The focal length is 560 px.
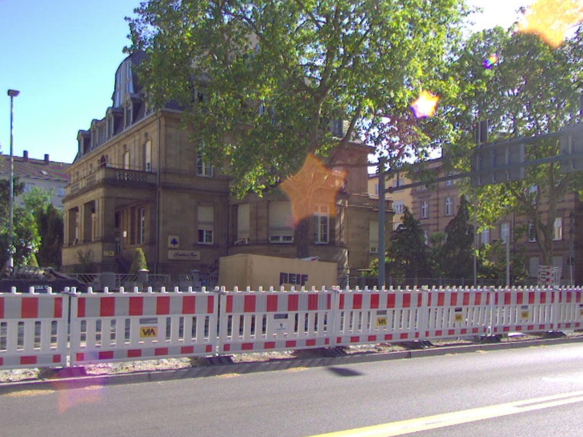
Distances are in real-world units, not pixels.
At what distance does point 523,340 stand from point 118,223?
3134 cm

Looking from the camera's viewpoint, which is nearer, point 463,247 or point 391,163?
point 391,163

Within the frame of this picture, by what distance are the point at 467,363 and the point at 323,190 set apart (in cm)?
2515

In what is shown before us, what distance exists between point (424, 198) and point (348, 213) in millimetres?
33585

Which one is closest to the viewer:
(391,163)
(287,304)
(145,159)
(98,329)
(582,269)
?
(287,304)

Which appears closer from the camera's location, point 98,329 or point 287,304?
point 287,304

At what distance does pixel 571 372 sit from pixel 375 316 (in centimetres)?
1842

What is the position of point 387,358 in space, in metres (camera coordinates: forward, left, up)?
(9.39, -1.57, -2.24)

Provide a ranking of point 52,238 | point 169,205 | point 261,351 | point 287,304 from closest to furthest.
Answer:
point 287,304
point 261,351
point 169,205
point 52,238

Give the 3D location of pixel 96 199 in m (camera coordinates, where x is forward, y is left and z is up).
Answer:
(31.67, 11.21, 1.06)

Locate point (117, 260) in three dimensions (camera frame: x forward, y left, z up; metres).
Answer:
(35.68, 11.35, -2.59)

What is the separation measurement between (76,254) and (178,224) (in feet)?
20.4

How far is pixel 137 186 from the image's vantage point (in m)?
32.4

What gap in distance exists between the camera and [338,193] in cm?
3529

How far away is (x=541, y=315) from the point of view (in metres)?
13.3

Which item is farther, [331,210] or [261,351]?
[331,210]

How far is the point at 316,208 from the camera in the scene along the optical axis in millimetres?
34381

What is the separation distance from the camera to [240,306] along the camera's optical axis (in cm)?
840

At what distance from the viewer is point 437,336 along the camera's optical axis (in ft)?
38.7

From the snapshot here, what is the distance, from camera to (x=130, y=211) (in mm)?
35885

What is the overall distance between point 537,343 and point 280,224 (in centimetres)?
2211

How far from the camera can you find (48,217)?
46.4m

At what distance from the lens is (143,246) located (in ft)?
108
